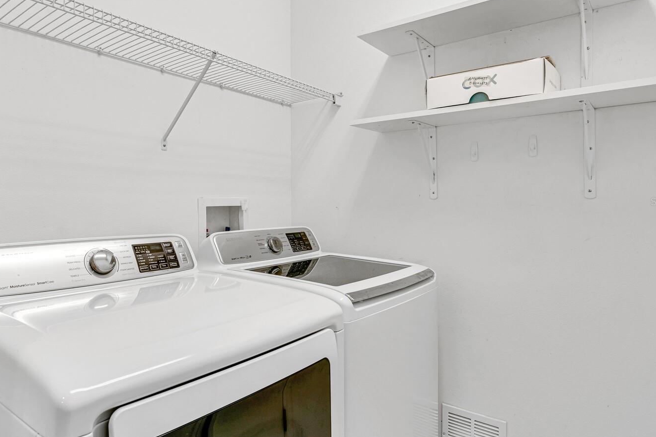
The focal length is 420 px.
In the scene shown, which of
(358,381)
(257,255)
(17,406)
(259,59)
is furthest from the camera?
(259,59)

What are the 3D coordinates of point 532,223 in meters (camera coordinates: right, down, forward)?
(0.74, 0.02, 1.59)

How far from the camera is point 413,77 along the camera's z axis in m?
1.82

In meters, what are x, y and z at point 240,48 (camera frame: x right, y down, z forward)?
(-0.41, -0.79, 1.92)

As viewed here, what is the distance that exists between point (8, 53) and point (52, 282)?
68 centimetres

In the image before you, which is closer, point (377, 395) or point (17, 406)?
point (17, 406)

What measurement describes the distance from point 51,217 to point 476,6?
152cm

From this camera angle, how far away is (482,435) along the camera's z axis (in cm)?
171

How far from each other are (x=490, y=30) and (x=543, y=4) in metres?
0.22

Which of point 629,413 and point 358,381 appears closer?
point 358,381

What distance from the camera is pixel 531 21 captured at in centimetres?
153

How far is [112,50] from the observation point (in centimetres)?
139

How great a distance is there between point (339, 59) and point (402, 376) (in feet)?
4.75

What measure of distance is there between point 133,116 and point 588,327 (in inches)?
68.6

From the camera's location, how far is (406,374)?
4.39 feet

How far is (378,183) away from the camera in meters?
1.94

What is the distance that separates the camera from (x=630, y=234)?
1.43 meters

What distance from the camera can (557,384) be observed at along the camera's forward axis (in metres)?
1.56

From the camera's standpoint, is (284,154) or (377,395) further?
(284,154)

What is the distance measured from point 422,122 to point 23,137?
4.46 ft

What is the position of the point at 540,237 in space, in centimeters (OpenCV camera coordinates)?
(76, 6, 158)

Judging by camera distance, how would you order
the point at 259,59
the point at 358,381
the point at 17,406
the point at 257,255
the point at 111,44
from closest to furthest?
the point at 17,406 → the point at 358,381 → the point at 111,44 → the point at 257,255 → the point at 259,59

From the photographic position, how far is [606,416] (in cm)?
148
